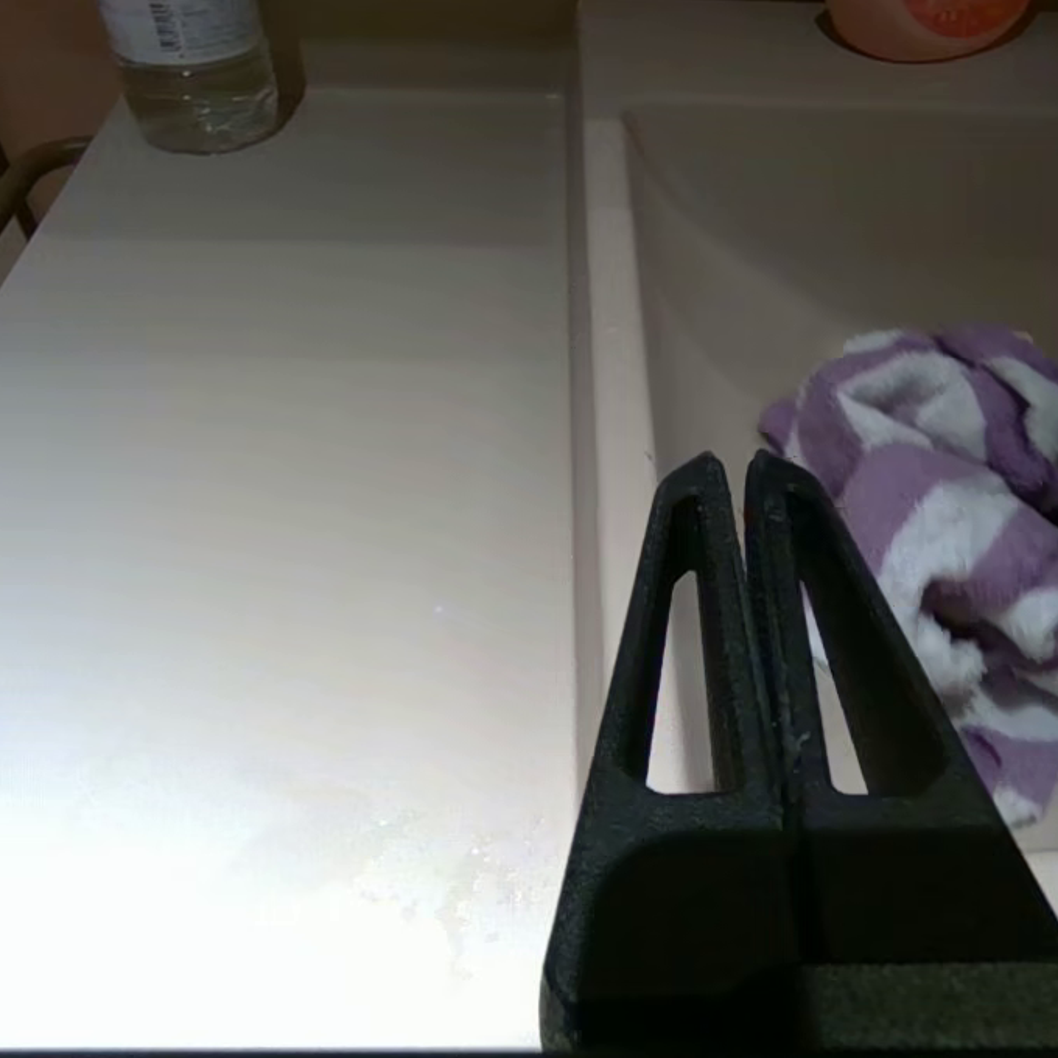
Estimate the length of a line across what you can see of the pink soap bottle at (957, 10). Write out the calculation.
True span ≈ 8.7 cm
Opposite edges: (830, 10), (1026, 10)
Span in the image = 1026 - 830 = 196 px
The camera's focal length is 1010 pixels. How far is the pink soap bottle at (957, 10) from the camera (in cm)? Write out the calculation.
Depth = focal length × true span / span in the image = 1010 × 8.7 / 196 = 44.8 cm
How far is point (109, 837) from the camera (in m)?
0.258
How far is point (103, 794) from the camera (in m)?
0.265
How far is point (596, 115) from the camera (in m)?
0.399
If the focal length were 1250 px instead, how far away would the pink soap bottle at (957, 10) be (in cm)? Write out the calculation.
Depth = focal length × true span / span in the image = 1250 × 8.7 / 196 = 55.5 cm
